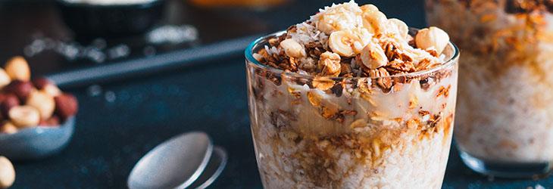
Which one is deeper in the image, the spot at pixel (200,144) or the chopped nut at (432,38)? Tell me briefly.
I think the spot at pixel (200,144).
Checking: how far is the glass rim at (297,75) from my camera right now? Tell me briefly.
It's roughly 44.6 centimeters from the lens.
Is it the case that the spot at pixel (547,90) is closer to the camera than the spot at pixel (310,88)? Write 1 for yes and 0 for no.
0
How far does the glass rim at (297,75) sit from the chopped nut at (432,38)? Tell me briefly.
Looks like 6.2 centimeters.
